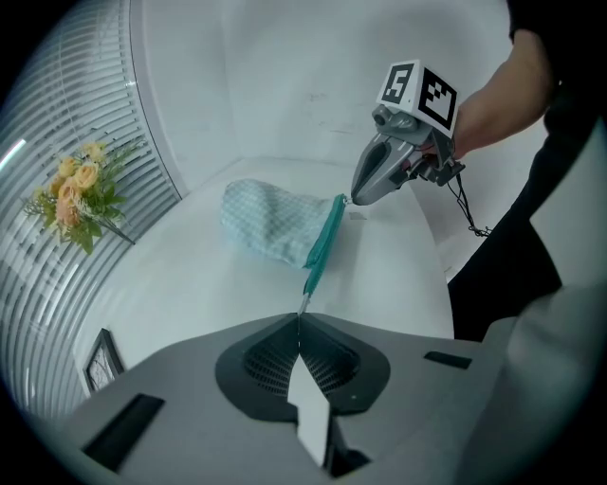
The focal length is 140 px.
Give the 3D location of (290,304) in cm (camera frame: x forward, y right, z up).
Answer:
(16.2, -1.5, -7.4)

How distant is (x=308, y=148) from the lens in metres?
0.42

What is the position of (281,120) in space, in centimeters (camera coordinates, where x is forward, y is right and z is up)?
(38.2, -7.1, 40.1)

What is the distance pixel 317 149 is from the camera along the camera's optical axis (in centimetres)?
41.8

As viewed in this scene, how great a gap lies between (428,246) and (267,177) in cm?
40.6

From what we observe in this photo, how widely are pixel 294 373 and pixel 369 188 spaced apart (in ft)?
0.77

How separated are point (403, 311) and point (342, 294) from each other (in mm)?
81

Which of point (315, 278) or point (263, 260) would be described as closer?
point (315, 278)

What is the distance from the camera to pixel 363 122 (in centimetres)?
31.3

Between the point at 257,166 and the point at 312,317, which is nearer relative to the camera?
the point at 312,317

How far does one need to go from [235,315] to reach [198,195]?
0.36 metres

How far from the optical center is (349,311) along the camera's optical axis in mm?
153

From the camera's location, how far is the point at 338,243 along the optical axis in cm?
21.6

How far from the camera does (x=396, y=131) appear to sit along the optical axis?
5.40 inches

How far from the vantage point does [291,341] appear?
9.1 centimetres

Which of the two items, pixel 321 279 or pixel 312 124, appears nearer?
pixel 321 279

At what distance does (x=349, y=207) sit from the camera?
273 mm

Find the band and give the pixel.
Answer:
[323, 241]
